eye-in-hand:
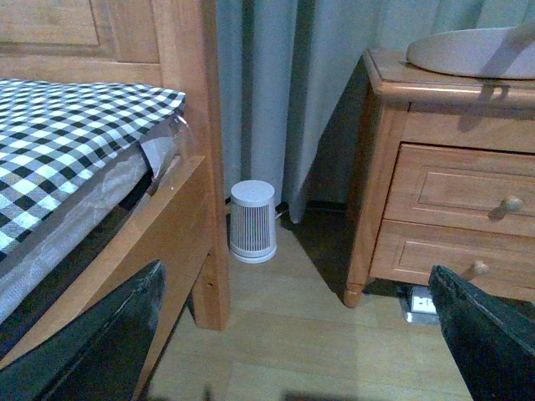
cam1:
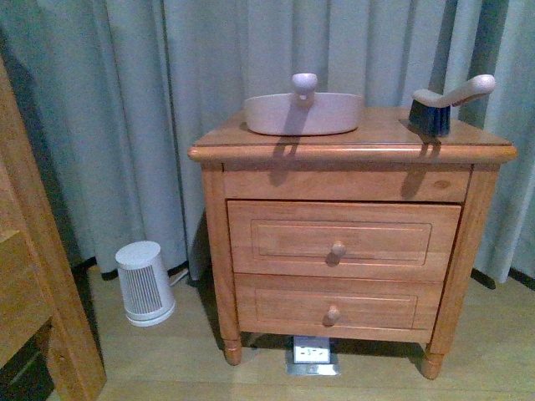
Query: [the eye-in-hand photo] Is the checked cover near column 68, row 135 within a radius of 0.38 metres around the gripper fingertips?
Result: yes
